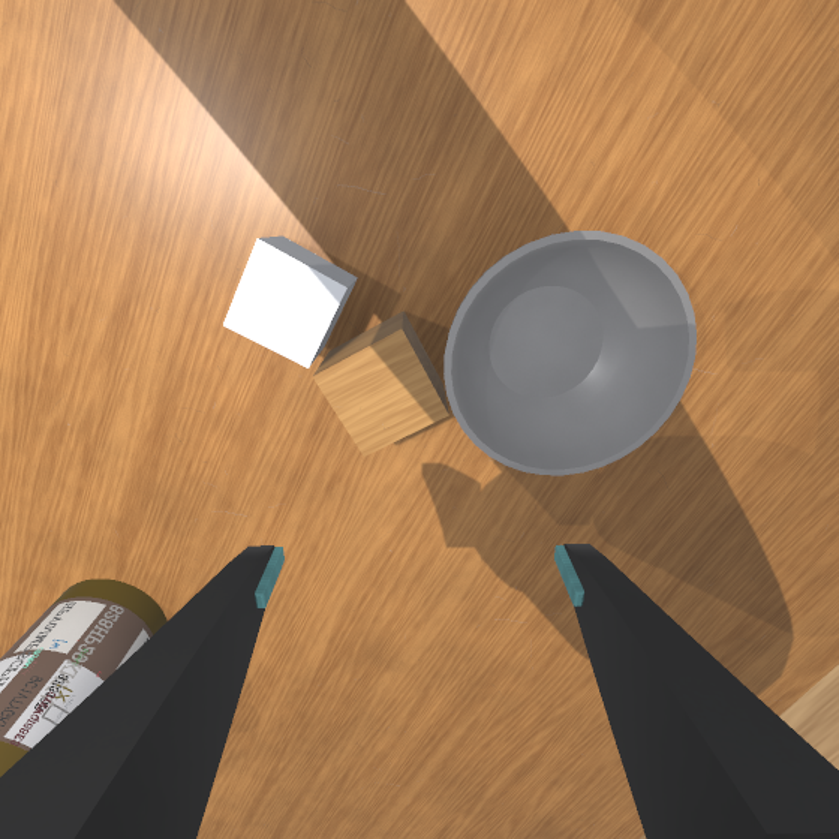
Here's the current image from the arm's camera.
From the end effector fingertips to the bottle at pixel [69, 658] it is 231 mm.
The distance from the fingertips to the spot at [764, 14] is 240 mm.
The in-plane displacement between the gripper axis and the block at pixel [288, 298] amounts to 51 mm left and 44 mm up.
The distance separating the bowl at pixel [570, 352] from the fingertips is 151 mm.
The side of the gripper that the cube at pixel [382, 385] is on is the left.
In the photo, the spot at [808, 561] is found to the right of the gripper.
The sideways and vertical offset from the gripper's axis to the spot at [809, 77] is 157 mm right and 126 mm up.
